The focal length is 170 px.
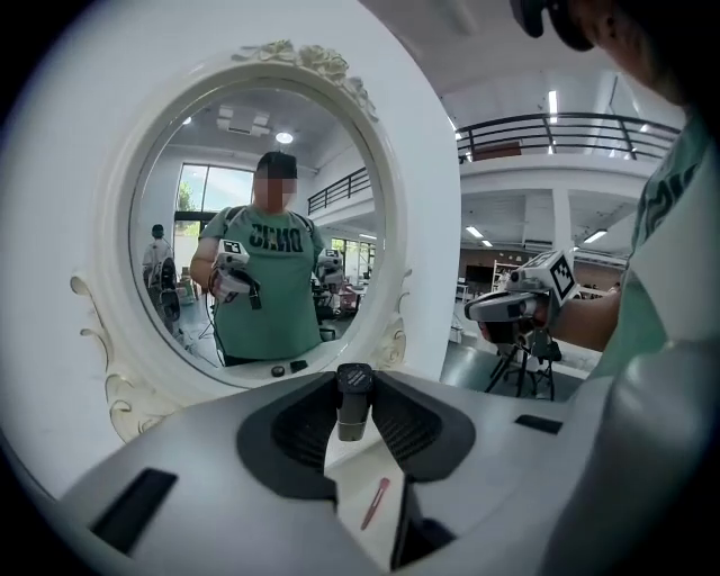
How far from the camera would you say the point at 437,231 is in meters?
0.596

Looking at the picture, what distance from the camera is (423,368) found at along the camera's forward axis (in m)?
0.735

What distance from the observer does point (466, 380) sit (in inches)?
61.93

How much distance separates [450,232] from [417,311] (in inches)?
16.85

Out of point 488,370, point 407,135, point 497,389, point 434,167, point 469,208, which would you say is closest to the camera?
point 407,135

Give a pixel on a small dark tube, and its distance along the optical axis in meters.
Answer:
[354,402], 0.099 meters

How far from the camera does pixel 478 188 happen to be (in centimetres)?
209.9

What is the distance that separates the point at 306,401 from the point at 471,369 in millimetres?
2414

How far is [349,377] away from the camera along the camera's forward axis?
0.104m

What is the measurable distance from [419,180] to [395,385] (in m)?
0.555

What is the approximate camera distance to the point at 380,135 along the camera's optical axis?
0.290 m

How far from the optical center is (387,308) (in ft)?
1.278

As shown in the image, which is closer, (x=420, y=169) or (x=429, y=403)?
(x=429, y=403)

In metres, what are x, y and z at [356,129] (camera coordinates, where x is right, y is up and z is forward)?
(-0.007, 0.344, 0.289)

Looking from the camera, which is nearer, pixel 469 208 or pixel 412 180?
pixel 412 180

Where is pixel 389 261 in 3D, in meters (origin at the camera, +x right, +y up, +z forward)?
(0.072, 0.062, 0.392)

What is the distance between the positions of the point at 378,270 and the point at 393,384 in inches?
13.13

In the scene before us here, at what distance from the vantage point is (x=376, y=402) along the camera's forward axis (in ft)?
0.331
